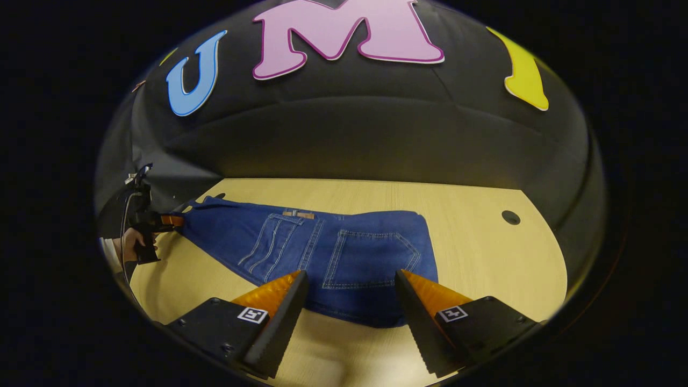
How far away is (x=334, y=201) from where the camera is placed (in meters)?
0.41

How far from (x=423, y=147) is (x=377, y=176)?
0.15 m

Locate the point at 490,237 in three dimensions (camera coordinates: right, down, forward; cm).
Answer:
(28.4, 8.8, 23.9)

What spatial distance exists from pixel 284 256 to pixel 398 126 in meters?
0.34

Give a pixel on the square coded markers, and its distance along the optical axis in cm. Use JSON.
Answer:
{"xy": [253, 315], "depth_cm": 6.1}

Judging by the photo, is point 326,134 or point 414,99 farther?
point 326,134

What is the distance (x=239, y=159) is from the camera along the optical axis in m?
0.47

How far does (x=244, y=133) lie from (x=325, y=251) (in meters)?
0.40

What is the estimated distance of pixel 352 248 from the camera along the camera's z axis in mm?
255

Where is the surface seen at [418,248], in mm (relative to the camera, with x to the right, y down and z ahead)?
(113, 89, 238)

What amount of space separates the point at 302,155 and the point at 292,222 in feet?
0.72

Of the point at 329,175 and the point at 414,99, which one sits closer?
the point at 414,99

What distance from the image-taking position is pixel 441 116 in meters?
0.27

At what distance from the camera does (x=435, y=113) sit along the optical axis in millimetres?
266

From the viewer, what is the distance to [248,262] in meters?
0.22

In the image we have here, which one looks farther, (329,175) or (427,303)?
(329,175)

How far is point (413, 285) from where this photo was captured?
109 millimetres

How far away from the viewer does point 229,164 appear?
495 mm
